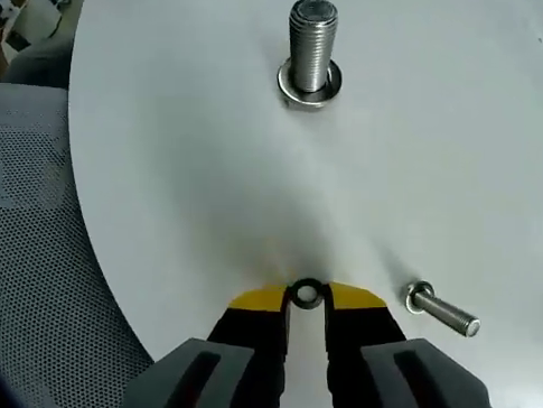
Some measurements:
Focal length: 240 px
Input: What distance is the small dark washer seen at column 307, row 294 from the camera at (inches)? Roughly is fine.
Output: About 5 inches
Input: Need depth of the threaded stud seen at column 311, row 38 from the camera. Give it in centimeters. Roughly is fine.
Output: About 8 centimeters
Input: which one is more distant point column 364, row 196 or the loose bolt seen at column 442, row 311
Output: Point column 364, row 196
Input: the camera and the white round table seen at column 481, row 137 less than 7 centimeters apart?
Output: No
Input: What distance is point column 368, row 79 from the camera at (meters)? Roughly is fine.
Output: About 0.13 meters
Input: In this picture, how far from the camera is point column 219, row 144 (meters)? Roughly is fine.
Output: About 0.14 meters
